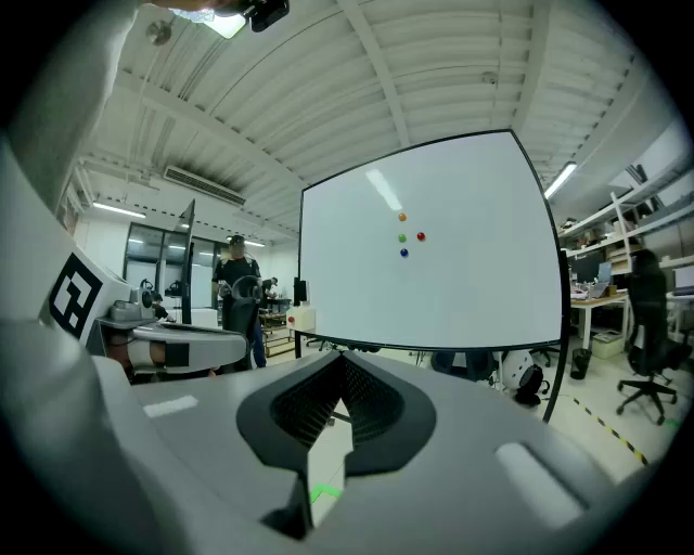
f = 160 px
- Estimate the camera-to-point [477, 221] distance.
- approximately 49 cm
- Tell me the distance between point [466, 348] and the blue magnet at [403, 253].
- approximately 43 cm
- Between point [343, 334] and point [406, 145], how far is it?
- approximately 217 cm
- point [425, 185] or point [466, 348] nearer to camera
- point [466, 348]
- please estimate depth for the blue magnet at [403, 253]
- approximately 63 cm
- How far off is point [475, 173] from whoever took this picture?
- approximately 49 cm
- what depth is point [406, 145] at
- approximately 163 cm
